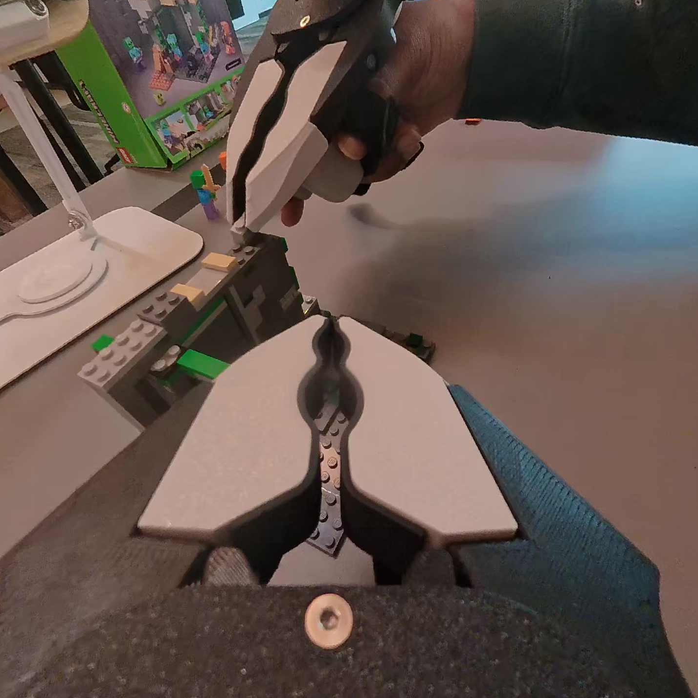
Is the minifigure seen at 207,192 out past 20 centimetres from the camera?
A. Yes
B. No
A.

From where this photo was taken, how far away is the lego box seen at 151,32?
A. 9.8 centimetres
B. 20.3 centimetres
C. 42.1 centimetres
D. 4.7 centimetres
C.

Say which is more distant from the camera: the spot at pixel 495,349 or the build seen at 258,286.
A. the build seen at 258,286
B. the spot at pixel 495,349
B.

